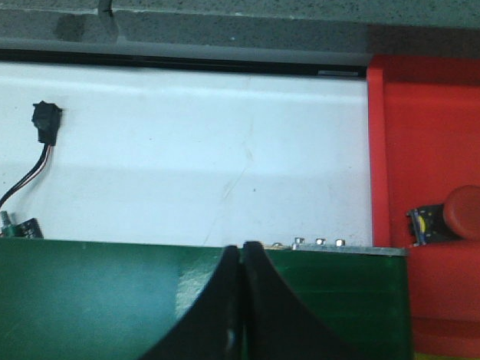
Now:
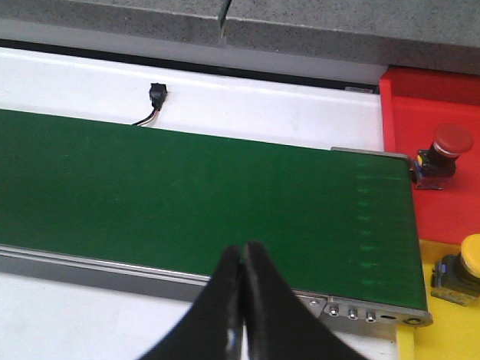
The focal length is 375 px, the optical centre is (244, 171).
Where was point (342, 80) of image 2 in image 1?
[313, 63]
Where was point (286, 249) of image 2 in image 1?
out of view
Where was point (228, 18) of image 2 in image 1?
[115, 9]
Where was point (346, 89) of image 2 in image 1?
[320, 74]
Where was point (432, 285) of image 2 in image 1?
out of view
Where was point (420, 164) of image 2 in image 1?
[423, 232]
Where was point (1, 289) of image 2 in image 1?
out of view
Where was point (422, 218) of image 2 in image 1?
[418, 293]
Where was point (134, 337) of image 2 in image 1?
out of view
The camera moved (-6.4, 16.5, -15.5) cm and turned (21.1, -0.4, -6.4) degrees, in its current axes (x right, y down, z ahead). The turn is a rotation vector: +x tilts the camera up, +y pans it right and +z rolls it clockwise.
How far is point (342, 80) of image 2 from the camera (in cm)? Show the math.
In image 1: (313, 63)
Lens distortion: small
Without the rotation = (313, 63) rotated by (-21.1, 0.4, 6.4) degrees = (317, 212)
Disparity in y = 212 - 80 = 132 px
Pixels from centre = 212 - 171 = 41 px
Depth = (focal length * move down - pixels from centre * move ahead) / disparity = (375 * 16.5 - 41 * (-15.5)) / 132 = (6187.5 - (-635.5)) / 132 = 6823 / 132 = 51.7 cm
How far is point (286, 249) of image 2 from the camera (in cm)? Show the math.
In image 1: out of view, so can't triangulate
Depth by eye: about 31.0 cm
